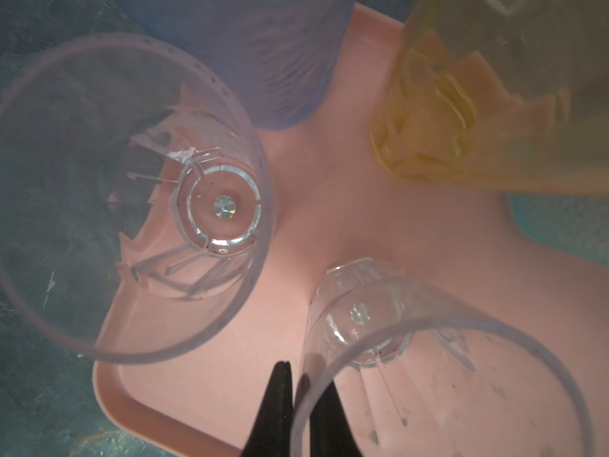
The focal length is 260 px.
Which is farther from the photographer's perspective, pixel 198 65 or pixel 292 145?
pixel 292 145

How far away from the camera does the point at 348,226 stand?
0.16 m

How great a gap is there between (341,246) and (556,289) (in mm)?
133

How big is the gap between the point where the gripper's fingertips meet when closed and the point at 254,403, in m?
0.10

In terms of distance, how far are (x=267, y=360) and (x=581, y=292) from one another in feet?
0.65

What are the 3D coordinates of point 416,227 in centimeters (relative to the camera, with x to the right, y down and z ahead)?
(6.8, 0.0, 15.7)

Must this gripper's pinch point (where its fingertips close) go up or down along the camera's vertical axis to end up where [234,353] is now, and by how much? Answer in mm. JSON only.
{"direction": "down", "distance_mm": 26}

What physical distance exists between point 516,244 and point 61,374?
1.013ft

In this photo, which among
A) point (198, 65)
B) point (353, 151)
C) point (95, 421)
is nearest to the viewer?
point (198, 65)

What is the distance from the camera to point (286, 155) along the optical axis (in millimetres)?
155

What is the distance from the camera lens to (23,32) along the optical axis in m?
0.15

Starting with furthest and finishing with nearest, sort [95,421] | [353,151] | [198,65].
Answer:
[95,421] > [353,151] > [198,65]

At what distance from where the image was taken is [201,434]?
0.17 m

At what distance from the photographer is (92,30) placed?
0.15 metres

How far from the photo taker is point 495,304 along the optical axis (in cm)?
16.1

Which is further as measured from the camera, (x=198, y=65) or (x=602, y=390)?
(x=602, y=390)

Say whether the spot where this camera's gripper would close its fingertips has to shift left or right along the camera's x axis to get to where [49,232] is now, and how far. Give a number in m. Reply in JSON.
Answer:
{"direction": "left", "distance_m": 0.082}

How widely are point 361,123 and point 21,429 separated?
0.998 ft

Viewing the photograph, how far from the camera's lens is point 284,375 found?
83mm

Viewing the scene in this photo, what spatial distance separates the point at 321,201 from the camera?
157 millimetres

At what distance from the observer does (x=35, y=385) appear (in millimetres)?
174

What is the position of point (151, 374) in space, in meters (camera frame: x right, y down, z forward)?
(-0.102, 0.091, 0.169)

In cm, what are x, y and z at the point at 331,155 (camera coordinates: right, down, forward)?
(1.6, -4.1, 15.4)

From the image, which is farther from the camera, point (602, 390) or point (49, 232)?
point (602, 390)

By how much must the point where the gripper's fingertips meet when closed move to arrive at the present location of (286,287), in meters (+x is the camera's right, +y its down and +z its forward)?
(-0.008, -0.015, 0.067)

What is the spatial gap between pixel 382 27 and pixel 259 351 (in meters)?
0.20

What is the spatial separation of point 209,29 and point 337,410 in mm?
91
